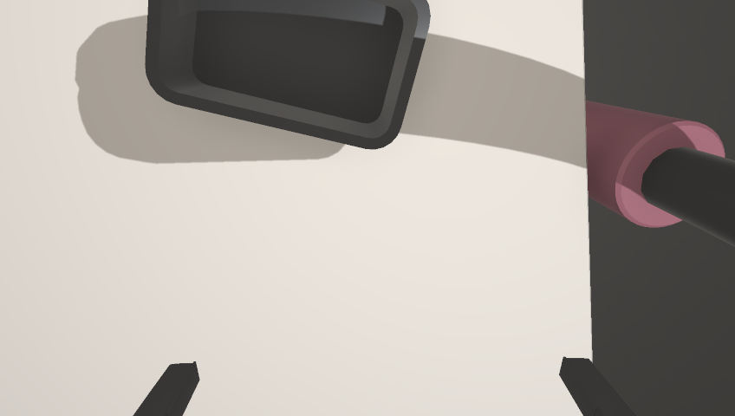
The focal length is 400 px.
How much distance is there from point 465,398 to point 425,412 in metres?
0.046

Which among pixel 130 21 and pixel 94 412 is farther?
pixel 94 412

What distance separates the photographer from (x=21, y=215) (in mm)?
317

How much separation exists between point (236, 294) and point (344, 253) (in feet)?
0.343

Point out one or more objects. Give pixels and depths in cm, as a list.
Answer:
- bin [291,62]: 28.6 cm

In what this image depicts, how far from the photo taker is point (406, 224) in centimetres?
34.2

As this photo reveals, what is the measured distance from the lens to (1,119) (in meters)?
0.290

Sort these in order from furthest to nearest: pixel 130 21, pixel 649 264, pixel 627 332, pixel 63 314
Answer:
pixel 627 332, pixel 649 264, pixel 63 314, pixel 130 21

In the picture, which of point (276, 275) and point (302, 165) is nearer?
point (302, 165)

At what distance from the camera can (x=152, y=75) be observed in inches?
9.09

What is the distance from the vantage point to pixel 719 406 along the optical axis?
69.10 inches

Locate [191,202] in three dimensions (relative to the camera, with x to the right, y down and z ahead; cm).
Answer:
(-14.2, -0.5, 32.3)

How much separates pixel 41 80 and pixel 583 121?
407mm

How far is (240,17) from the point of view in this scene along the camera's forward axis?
27.4 cm

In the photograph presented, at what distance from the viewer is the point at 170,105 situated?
294 mm

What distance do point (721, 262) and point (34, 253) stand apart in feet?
6.441

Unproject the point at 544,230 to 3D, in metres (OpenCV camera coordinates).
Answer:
(0.157, 0.020, 0.353)

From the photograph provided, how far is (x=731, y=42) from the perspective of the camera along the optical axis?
3.904 feet
